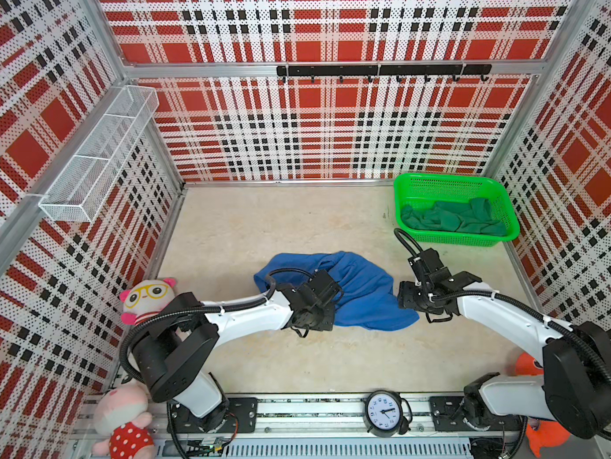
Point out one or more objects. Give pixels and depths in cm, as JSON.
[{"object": "green tank top", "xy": [474, 216], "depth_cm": 110.9}, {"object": "green plastic basket", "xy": [463, 210], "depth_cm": 112.0}]
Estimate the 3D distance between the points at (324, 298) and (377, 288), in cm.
28.7
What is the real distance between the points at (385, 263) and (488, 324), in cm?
45.1
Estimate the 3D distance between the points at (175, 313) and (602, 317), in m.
0.931
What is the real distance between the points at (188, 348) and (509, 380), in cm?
57.3
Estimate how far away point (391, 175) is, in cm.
127.6
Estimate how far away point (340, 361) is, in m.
0.840
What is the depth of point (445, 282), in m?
0.645
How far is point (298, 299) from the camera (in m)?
0.664
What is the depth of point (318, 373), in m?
0.823
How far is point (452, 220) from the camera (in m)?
1.020
